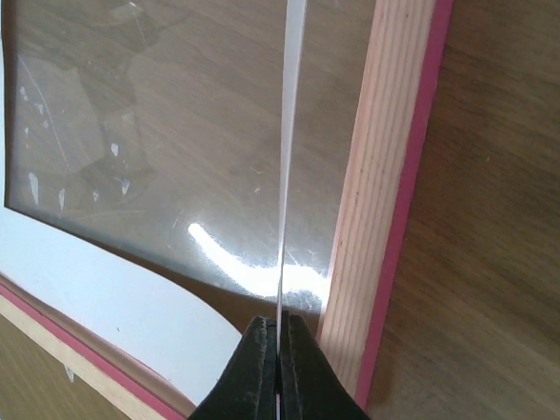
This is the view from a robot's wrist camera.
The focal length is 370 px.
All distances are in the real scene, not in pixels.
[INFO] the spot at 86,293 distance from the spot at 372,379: 0.17 meters.
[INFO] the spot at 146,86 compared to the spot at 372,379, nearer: The spot at 372,379.
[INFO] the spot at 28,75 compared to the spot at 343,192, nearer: The spot at 343,192.
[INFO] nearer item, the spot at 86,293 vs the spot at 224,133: The spot at 224,133.
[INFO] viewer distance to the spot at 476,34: 0.11 meters.
